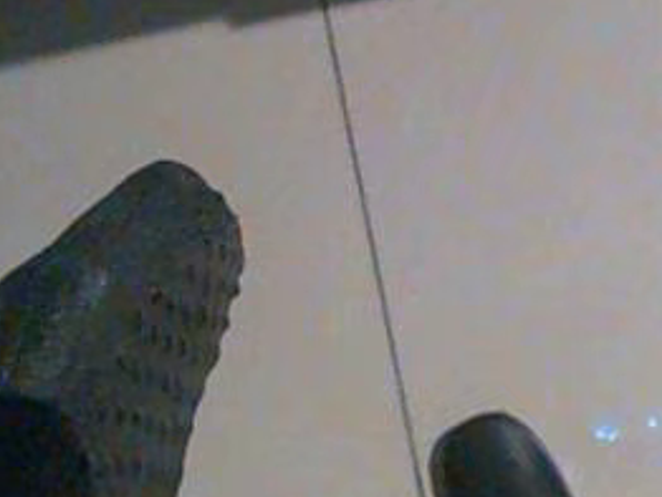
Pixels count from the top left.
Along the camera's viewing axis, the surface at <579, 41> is 66.3 cm out.
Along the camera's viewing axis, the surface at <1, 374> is 7.2 cm out.
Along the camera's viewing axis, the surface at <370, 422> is 66.9 cm out.
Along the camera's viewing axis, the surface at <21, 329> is 7.6 cm out.
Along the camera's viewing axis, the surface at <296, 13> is 69.9 cm out.
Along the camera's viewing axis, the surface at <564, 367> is 64.9 cm out.
